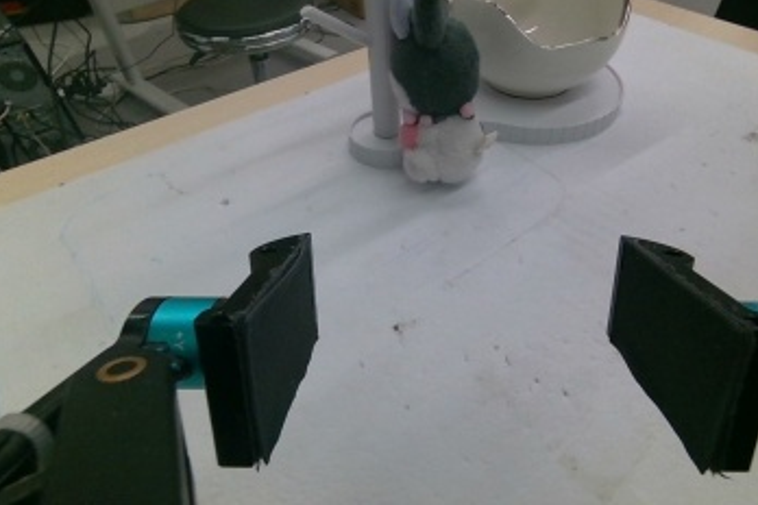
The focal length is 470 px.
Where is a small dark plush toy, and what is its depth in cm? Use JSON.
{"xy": [445, 140], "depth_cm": 29.9}
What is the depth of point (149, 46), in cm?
189.1
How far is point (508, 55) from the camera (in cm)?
34.6
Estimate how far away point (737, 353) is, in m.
0.069
